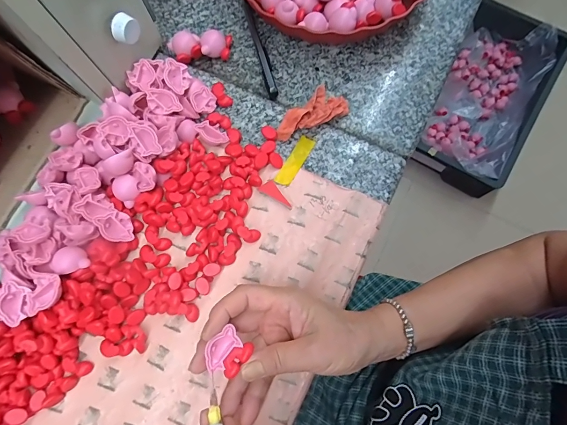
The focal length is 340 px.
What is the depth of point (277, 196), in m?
0.352
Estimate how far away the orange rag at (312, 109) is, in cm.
37.1
